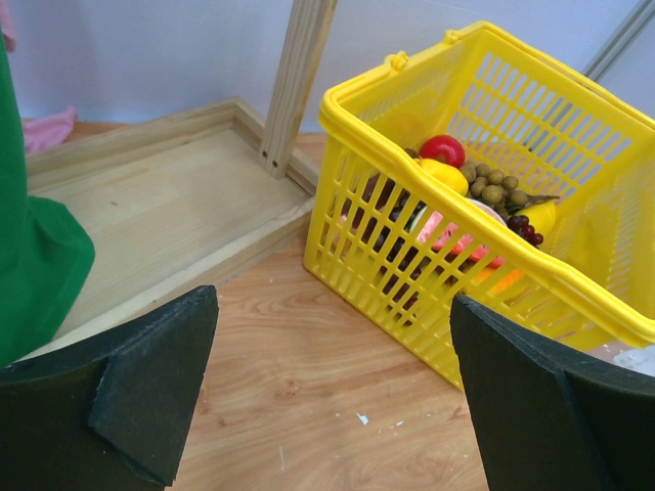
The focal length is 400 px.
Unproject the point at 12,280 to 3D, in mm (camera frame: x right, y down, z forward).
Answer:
(-308, 30, 379)

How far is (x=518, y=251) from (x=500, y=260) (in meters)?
0.06

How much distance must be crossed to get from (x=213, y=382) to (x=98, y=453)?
34.2 centimetres

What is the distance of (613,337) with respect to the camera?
293 mm

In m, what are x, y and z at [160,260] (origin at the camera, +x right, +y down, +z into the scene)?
(-0.199, 0.013, 0.457)

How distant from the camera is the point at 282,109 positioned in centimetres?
52.1

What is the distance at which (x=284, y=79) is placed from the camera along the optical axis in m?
0.49

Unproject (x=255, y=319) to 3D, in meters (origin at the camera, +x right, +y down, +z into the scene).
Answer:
(-0.089, 0.080, 0.452)

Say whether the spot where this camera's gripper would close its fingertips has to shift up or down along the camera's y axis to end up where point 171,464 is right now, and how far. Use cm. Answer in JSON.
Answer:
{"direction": "down", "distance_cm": 4.2}

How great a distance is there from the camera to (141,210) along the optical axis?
1.610 feet

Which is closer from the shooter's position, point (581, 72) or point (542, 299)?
point (542, 299)

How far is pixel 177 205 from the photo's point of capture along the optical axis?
0.51 m

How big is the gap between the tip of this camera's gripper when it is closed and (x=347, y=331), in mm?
339

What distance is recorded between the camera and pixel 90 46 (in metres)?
0.51

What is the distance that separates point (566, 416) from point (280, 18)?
61.5 cm

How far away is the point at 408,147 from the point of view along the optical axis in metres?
0.63

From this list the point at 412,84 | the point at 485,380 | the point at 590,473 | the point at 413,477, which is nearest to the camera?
the point at 590,473

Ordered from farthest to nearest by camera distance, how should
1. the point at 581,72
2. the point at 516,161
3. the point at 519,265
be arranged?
1. the point at 581,72
2. the point at 516,161
3. the point at 519,265

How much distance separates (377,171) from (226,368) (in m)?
0.25

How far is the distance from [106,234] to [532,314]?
17.74 inches

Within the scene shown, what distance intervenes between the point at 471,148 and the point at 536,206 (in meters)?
0.15

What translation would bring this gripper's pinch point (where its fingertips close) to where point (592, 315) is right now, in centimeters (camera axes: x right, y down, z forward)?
(18.9, 3.0, 13.9)

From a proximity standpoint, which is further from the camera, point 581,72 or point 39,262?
point 581,72

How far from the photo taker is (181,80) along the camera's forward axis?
0.58m

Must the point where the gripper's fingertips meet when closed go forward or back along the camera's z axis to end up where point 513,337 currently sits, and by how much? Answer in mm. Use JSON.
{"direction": "back", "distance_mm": 51}

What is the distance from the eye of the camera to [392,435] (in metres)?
0.42

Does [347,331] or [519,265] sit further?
[347,331]
